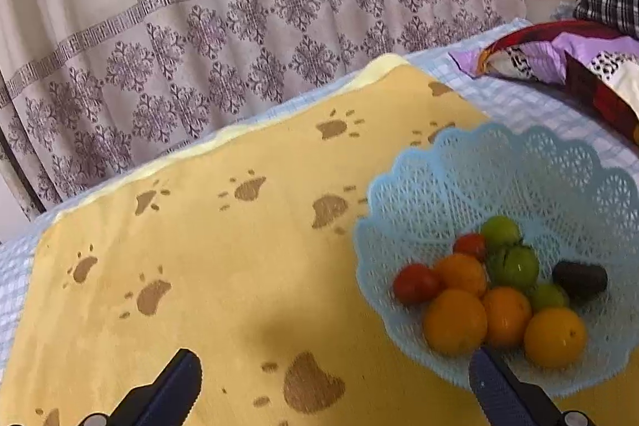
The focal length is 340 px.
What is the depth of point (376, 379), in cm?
19.7
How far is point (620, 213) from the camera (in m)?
0.182
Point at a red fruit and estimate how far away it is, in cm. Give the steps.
Position in the image: (417, 284)
Endpoints: (393, 290), (439, 277)
Size in the image = sqrt((439 - 393)^2 + (290 - 277)^2) = 48 px
True size ≈ 2.9 cm
Depth = focal length * true size / size in the image = 340 * 2.9 / 48 = 20.5 cm
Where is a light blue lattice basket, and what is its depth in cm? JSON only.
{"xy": [577, 209], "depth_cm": 21.8}
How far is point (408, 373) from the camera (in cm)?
19.5
